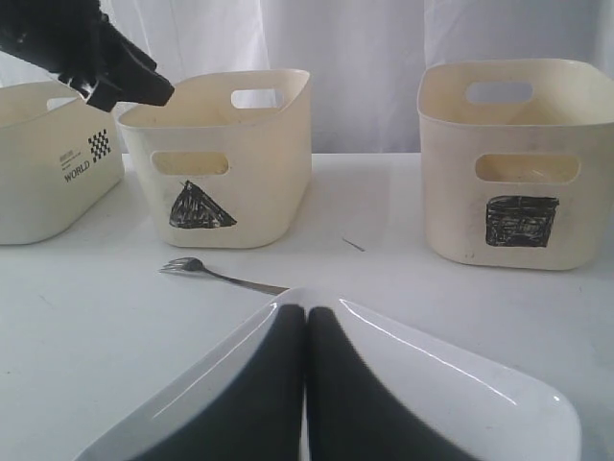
In the left-right direction, the plate @ (461, 383) is displaced from the claw by 11.1 centimetres to the right.
In the pointing direction, the distance still to close between the jaws and the plate @ (461, 383) is 16.6 centimetres.
To be aimed dead at the plate @ (461, 383), I should move in my camera view down.
